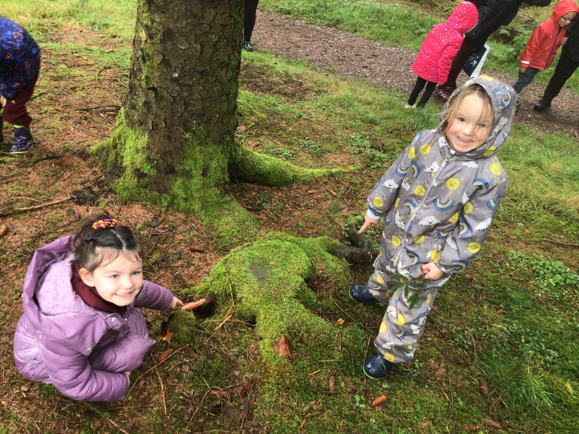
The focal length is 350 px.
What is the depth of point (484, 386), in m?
2.72
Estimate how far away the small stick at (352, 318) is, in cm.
298.4
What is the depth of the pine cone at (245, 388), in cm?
221.1
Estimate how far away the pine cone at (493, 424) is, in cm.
248.4
